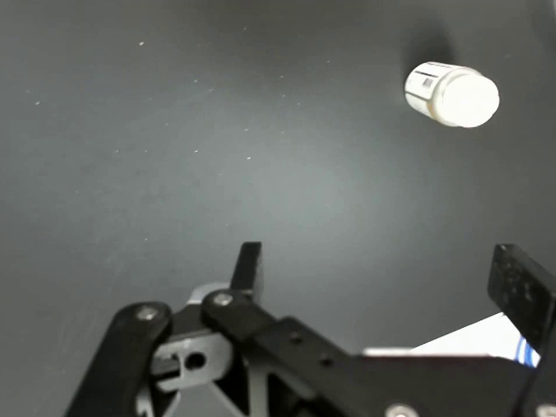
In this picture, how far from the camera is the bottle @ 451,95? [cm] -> 34.6 cm.
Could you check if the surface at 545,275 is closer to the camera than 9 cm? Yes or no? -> No.
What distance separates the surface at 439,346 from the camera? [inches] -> 23.0 in.
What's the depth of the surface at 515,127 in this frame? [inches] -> 18.4 in.
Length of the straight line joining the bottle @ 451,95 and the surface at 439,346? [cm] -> 38.1 cm.
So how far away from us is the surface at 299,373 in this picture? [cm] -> 8.1 cm.
